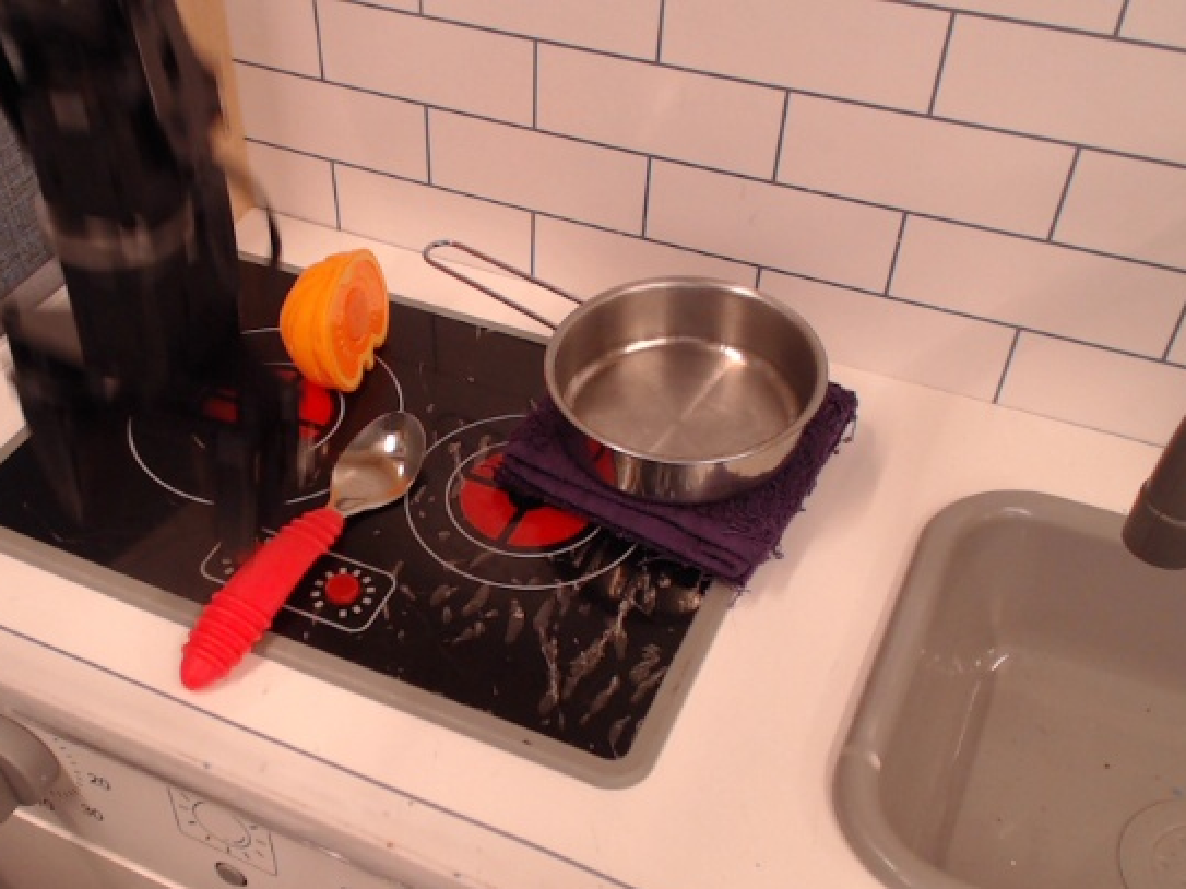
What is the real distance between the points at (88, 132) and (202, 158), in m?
0.034
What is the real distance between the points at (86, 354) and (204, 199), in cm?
5.6
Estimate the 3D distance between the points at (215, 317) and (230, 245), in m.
0.021
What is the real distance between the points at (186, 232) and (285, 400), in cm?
5.2
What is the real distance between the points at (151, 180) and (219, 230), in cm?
4.2
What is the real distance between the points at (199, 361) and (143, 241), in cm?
4.6
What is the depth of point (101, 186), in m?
0.335
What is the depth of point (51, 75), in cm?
33.3
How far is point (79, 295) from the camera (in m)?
0.363
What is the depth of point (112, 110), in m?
0.321
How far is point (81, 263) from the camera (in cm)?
34.2
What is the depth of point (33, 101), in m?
0.323
